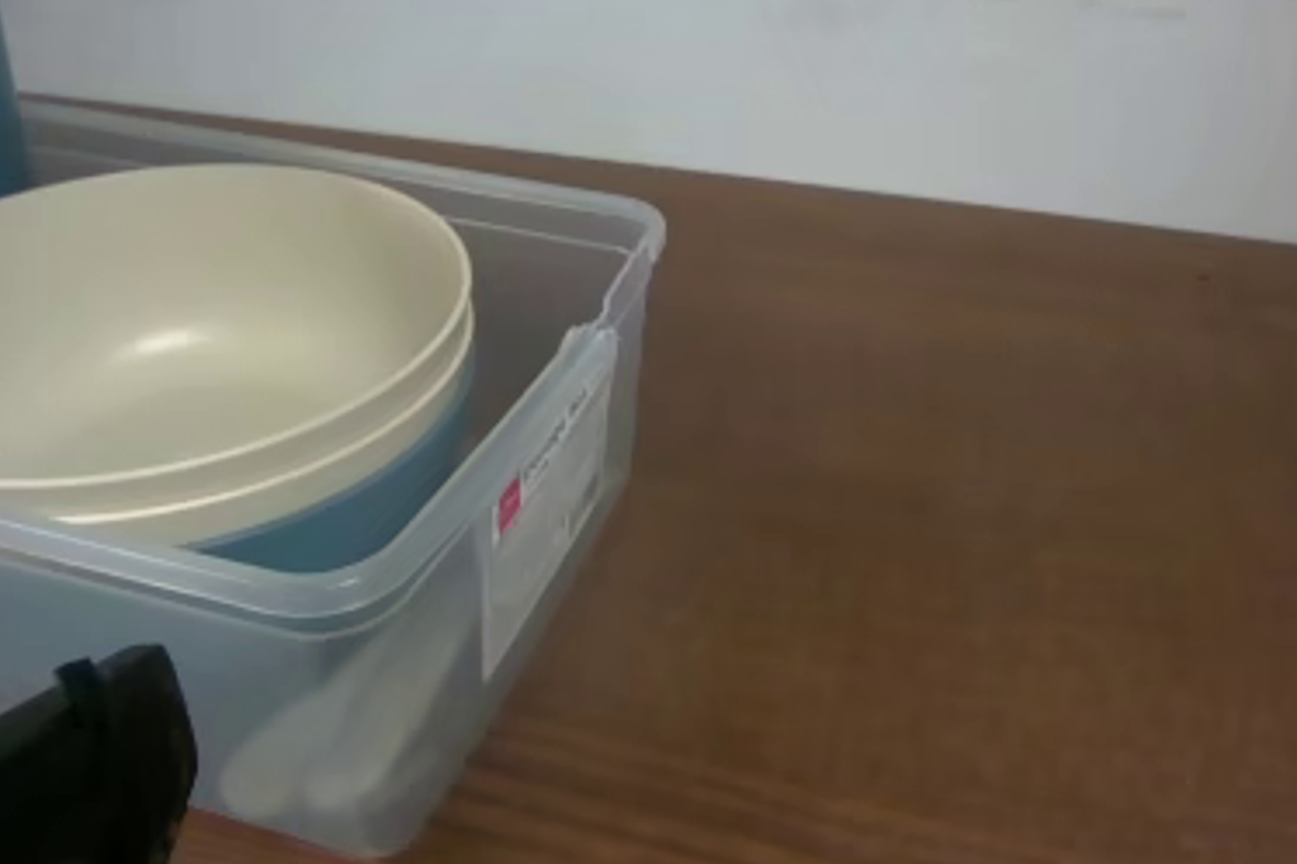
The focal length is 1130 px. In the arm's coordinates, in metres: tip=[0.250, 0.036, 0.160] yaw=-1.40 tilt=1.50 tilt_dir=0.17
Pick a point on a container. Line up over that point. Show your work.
Container: pixel (542, 425)
Spot straight below the gripper: below the picture
Gap right in the picture ≈ -0.041 m
Gap up in the picture ≈ 0.154 m
Picture right, in the arm's axes = (cos(yaw), sin(yaw)) = (cos(-1.40), sin(-1.40)) = (0.170, -0.985)
Picture up, in the arm's axes = (-sin(yaw), cos(yaw)) = (0.985, 0.170)
Move = gap right × picture right + gap up × picture up = -0.041 × (0.170, -0.985) + 0.154 × (0.985, 0.170) = (0.145, 0.067) m
New position = tip + move = (0.250, 0.036) + (0.145, 0.067) = (0.395, 0.103) m
Length of the move = √(0.145² + 0.067²) = 0.160 m
Already lined up (within 0.02 m)? 0.160 ≥ 0.02, so no
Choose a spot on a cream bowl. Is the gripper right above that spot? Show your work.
Cream bowl: pixel (119, 352)
Spot straight below the gripper: below the picture
Gap right in the picture ≈ -0.200 m
Gap up in the picture ≈ 0.252 m
Picture right, in the arm's axes = (cos(yaw), sin(yaw)) = (cos(-1.40), sin(-1.40)) = (0.170, -0.985)
Picture up, in the arm's axes = (-sin(yaw), cos(yaw)) = (0.985, 0.170)
Move = gap right × picture right + gap up × picture up = -0.200 × (0.170, -0.985) + 0.252 × (0.985, 0.170) = (0.214, 0.240) m
New position = tip + move = (0.250, 0.036) + (0.214, 0.240) = (0.464, 0.276) m
Length of the move = √(0.214² + 0.240²) = 0.322 m
Lined up (within 0.02 m)? 0.322 ≥ 0.02, so no
